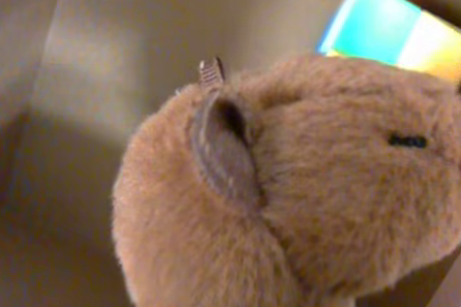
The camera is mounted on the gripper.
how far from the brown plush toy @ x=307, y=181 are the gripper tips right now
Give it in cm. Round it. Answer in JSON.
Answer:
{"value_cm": 5}
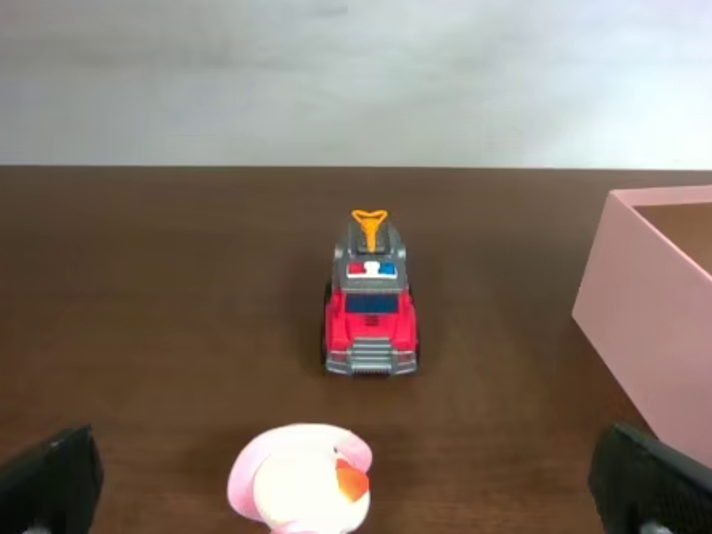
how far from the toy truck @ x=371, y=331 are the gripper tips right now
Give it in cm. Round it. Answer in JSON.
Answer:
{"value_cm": 23}
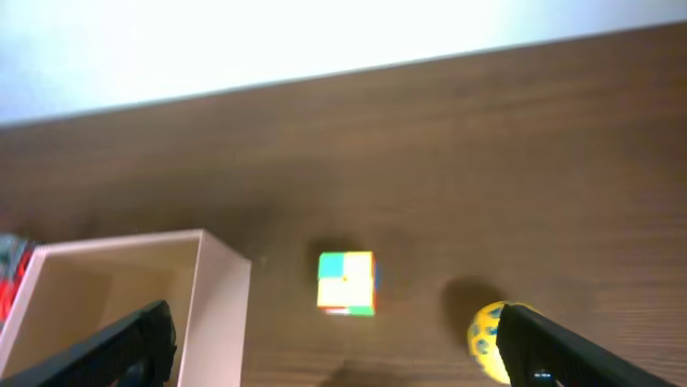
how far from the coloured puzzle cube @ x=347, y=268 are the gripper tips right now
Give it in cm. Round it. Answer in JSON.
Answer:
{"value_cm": 24}
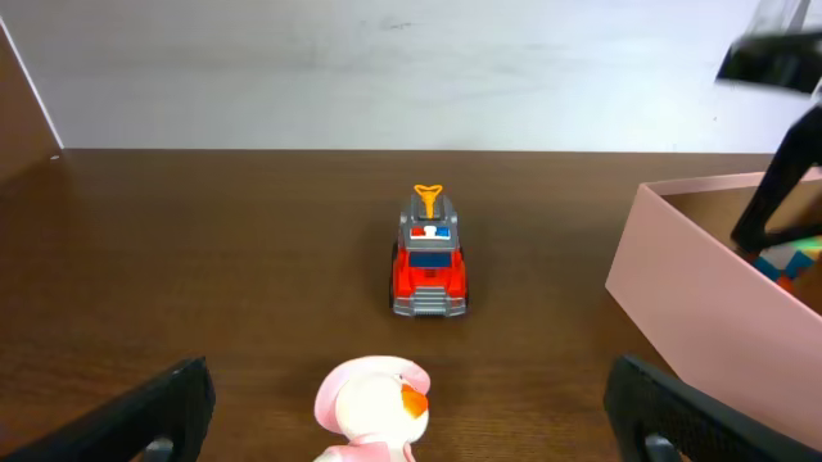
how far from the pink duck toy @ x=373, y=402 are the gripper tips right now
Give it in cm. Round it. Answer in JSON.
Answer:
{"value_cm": 15}
